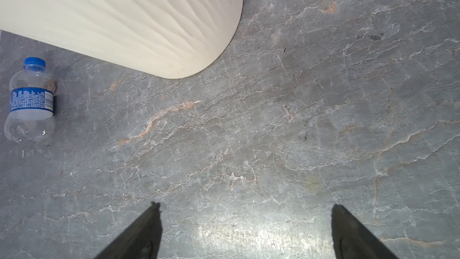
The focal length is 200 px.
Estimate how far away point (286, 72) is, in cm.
26.8
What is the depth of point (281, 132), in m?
0.259
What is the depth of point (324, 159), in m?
0.239
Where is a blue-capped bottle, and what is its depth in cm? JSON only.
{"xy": [30, 121], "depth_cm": 35.4}
